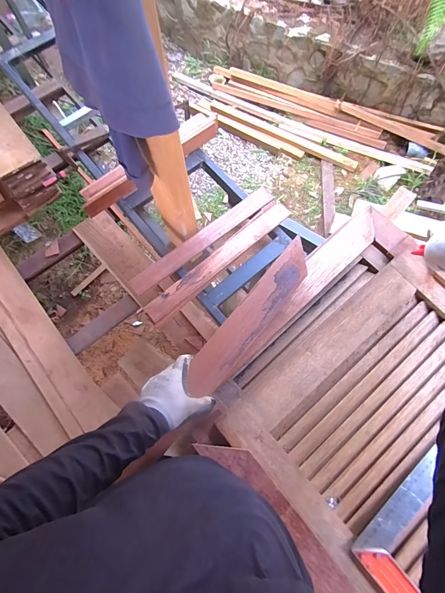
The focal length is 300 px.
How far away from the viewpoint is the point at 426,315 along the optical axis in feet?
1.821

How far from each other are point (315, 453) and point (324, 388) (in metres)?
0.105

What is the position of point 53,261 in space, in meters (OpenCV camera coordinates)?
(-0.851, -0.174, 1.493)

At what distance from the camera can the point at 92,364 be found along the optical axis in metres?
2.028

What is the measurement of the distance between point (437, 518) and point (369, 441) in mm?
185

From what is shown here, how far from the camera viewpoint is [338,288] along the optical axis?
2.075 feet

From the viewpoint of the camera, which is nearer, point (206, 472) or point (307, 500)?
point (206, 472)

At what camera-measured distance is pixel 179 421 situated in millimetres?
461

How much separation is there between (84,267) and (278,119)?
1.986m

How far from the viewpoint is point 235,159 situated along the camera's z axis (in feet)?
8.143

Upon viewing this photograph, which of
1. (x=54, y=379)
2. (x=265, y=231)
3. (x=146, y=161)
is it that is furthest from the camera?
(x=54, y=379)

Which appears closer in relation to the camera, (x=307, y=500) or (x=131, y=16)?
(x=131, y=16)

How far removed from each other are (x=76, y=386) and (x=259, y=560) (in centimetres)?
118.6

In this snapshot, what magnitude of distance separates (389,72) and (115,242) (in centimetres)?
228.4

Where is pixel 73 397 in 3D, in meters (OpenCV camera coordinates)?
(-0.619, 0.419, 1.235)

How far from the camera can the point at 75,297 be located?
2164 mm

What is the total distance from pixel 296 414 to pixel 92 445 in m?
0.319

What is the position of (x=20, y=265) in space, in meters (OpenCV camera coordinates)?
(-1.008, -0.153, 1.482)

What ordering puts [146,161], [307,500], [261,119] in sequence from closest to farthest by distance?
[307,500] → [146,161] → [261,119]

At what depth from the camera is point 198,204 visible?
96.13 inches

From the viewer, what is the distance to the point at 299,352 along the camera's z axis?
526 millimetres

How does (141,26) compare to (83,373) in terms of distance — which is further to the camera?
(83,373)

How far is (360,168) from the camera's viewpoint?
2.388 meters
